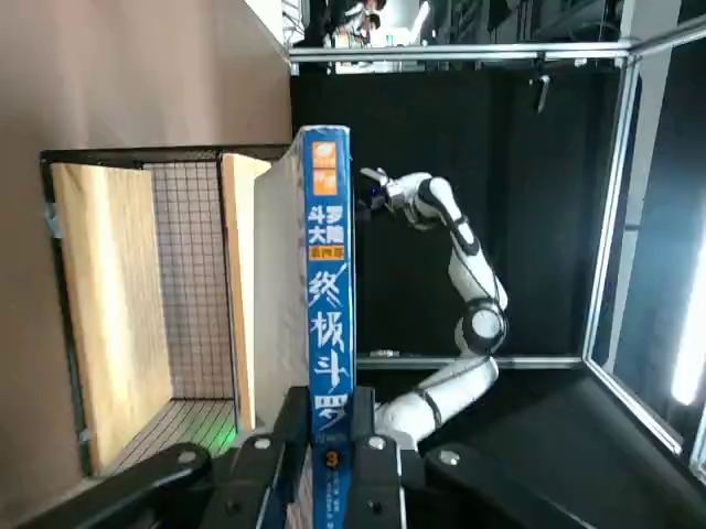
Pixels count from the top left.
> How far does the book located at <329, 266> lie from the point of view of this shot?
[A] 130 millimeters
[B] 222 millimeters
[A] 130 millimeters
> How far off is the book located at <329, 266> from pixel <291, 207>?
[A] 16 millimeters
[B] 29 millimeters
[B] 29 millimeters
> camera to pixel <556, 231> distance pls
[A] 1600 millimeters
[B] 736 millimeters
[C] 7568 millimeters
[D] 3480 millimeters
[A] 1600 millimeters
> How far is pixel <601, 427> from where the picture was taken?
[A] 945 millimeters
[B] 1338 millimeters
[C] 1896 millimeters
[D] 667 millimeters
[B] 1338 millimeters
> Which is the far one, pixel <517, 248> or pixel <280, 126>?
[A] pixel <280, 126>
[B] pixel <517, 248>
[B] pixel <517, 248>
> Pixel <287, 214> closer than pixel <76, 248>?
[A] No
[B] Yes
[B] Yes
> Distance of pixel <291, 207> from the lens?
[A] 211 millimeters
[B] 305 millimeters
[C] 146 millimeters
[D] 101 millimeters
[C] 146 millimeters
